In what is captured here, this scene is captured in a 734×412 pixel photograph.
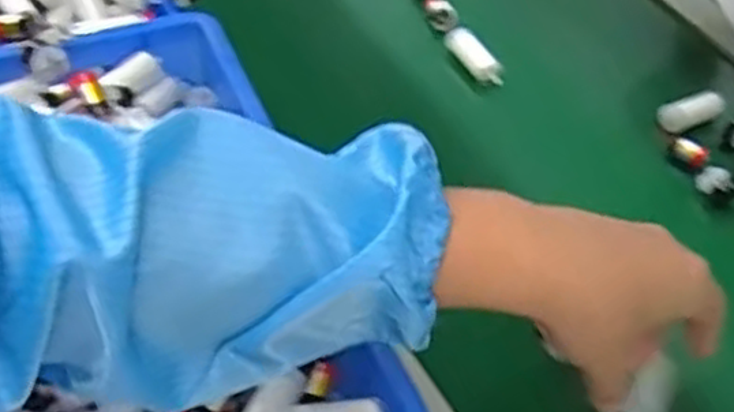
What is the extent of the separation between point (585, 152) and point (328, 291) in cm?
59.2

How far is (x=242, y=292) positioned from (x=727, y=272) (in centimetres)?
39.9

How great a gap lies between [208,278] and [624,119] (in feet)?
2.06

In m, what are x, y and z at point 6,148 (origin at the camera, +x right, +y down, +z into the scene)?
(-0.127, -0.020, 0.332)

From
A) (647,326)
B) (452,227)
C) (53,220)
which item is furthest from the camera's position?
(647,326)

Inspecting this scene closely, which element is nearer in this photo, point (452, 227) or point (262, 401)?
point (452, 227)

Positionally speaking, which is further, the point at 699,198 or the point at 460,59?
the point at 460,59

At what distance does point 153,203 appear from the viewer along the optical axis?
0.34 metres

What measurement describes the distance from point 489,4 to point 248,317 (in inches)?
26.47

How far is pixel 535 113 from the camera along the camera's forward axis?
2.978 feet

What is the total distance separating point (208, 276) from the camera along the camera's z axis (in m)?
0.35

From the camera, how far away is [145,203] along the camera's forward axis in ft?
1.12

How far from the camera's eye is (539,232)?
0.38m

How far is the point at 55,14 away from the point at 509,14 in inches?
18.16

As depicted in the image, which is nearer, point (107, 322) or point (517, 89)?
point (107, 322)

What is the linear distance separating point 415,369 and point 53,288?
199mm

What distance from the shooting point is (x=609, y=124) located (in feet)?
2.92

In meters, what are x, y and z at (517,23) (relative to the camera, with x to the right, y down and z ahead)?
(0.158, -0.191, 0.946)

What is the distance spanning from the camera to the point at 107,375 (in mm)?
371

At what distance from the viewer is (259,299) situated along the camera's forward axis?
358 mm

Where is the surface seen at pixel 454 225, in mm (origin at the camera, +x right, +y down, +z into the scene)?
(36, 8, 366)

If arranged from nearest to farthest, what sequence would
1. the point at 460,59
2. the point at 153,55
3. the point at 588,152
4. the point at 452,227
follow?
the point at 452,227 → the point at 153,55 → the point at 460,59 → the point at 588,152

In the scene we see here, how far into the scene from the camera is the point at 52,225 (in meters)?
0.32
